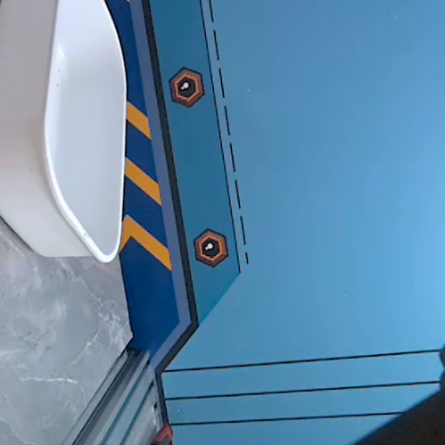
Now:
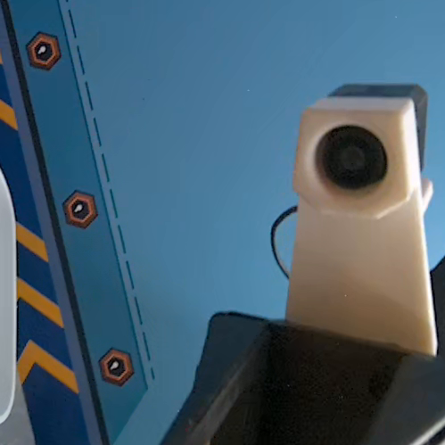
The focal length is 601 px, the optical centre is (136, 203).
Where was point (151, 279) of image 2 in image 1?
[253, 163]
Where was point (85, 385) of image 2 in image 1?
[178, 263]
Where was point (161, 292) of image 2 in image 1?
[263, 178]
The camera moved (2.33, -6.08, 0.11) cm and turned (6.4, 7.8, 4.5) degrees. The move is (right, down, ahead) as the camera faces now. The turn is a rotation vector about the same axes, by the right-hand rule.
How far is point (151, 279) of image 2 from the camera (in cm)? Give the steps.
Same point in image 1: (253, 163)
Lens distortion: small, but non-square pixels can throw off triangulation
Estimated depth ≈ 77.6 cm
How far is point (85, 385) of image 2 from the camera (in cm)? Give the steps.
Same point in image 1: (178, 263)
Lens distortion: small, but non-square pixels can throw off triangulation
Estimated depth ≈ 79.0 cm
